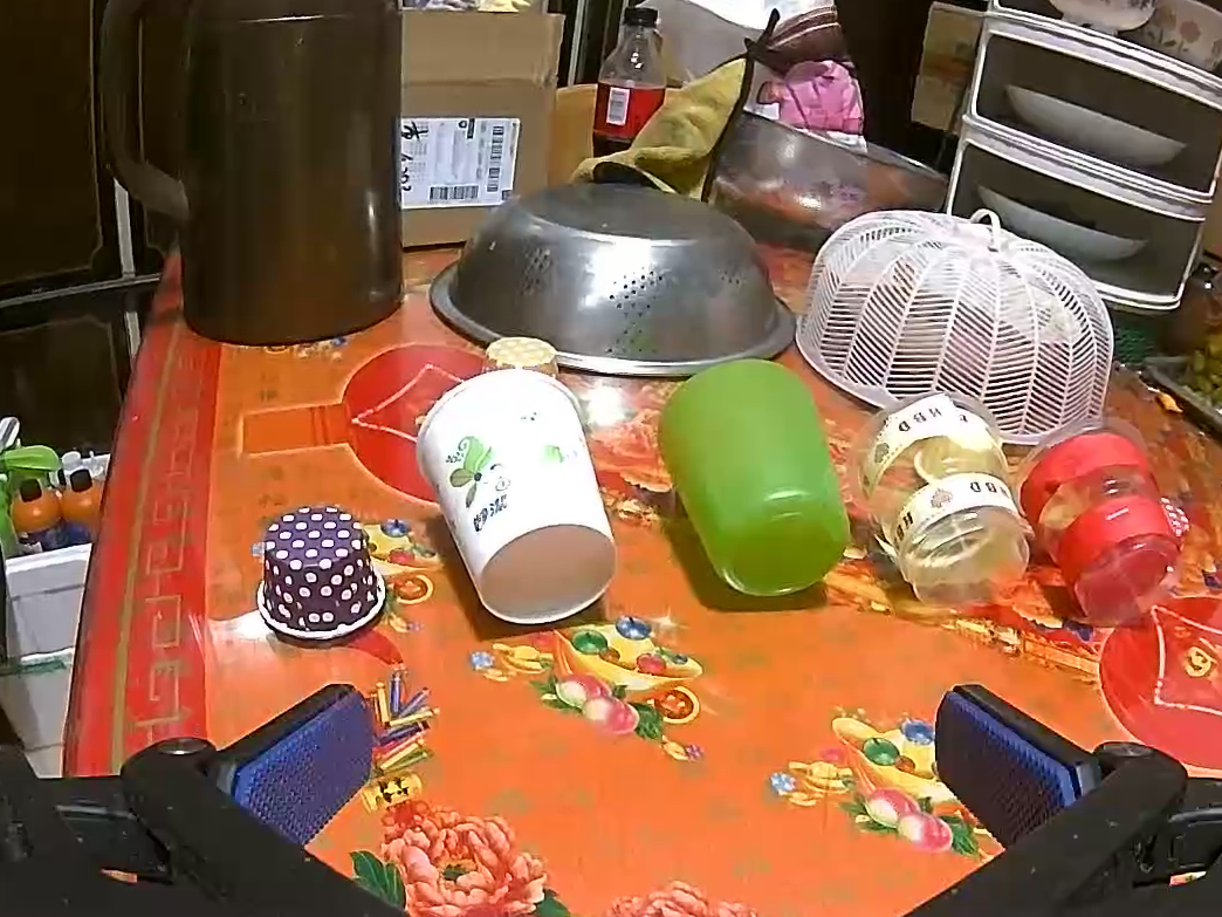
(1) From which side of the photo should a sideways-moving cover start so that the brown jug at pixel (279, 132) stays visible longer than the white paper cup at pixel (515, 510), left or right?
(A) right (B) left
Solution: (A)
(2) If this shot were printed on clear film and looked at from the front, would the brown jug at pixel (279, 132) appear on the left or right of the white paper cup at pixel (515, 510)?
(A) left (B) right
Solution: (A)
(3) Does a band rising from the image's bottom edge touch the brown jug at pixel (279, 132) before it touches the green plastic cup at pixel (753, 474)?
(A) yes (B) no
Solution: (B)
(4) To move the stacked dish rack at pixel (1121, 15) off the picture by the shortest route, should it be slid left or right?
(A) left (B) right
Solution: (B)
